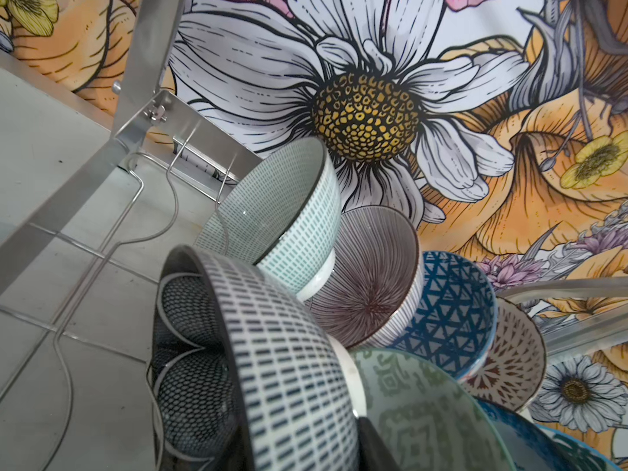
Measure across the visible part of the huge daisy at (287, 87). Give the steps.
Real span ≈ 25.9 cm
Endpoints: (175, 72), (457, 112)
Span in the image = sqrt((457 - 175)^2 + (112 - 72)^2) = 285 px
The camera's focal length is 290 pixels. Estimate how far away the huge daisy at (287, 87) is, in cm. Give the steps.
Distance = focal length * real span / span in the image = 290 * 25.9 / 285 = 26.4 cm
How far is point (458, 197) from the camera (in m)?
0.342
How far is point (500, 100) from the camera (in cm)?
26.6
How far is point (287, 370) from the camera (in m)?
0.068
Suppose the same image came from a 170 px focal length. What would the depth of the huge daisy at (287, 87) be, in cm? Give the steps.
Distance = focal length * real span / span in the image = 170 * 25.9 / 285 = 15.4 cm
